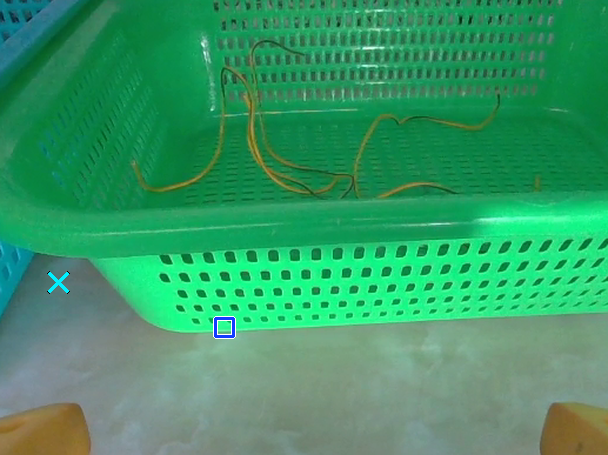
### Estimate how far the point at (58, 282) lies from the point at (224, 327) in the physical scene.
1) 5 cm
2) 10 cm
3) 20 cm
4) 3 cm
2

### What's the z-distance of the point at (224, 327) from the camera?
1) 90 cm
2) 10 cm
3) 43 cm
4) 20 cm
4

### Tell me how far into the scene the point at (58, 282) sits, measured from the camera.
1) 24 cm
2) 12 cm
1

